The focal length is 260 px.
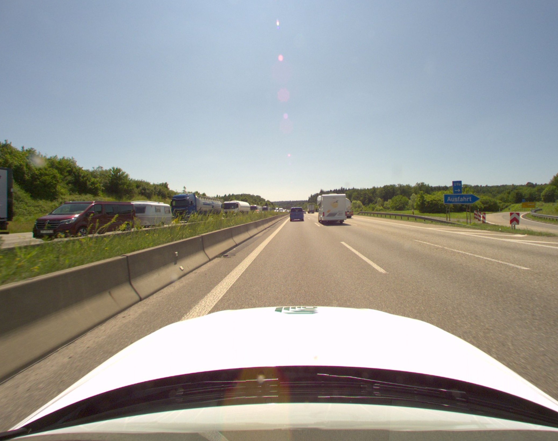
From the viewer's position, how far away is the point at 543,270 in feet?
18.9

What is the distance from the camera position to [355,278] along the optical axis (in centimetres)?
562

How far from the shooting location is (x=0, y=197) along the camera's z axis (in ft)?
43.1

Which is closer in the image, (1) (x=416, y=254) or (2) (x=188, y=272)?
(2) (x=188, y=272)

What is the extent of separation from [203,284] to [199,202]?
34528 mm

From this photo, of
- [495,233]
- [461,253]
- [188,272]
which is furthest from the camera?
[495,233]

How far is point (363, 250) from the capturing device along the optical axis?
9152 millimetres

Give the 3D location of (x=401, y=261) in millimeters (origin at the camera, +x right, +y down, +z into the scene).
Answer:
(3449, 1136, 7180)

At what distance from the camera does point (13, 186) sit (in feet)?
44.8

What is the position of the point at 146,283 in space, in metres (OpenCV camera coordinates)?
(-2.41, 1.14, 4.98)

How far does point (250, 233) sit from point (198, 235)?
747 centimetres

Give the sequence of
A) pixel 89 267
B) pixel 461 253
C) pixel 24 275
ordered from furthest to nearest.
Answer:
pixel 461 253 > pixel 89 267 > pixel 24 275

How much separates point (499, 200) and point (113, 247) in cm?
10017

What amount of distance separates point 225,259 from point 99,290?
438cm

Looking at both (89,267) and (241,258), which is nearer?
(89,267)

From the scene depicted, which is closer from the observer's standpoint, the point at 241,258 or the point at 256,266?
the point at 256,266

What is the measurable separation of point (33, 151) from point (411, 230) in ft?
144

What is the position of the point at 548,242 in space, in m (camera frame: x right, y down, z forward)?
(11.06, 0.89, 10.11)

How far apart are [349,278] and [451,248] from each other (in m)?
5.75

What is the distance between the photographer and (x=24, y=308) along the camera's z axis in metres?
2.94

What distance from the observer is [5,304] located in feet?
9.05

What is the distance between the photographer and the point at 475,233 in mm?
14075

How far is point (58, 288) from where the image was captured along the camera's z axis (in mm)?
3326
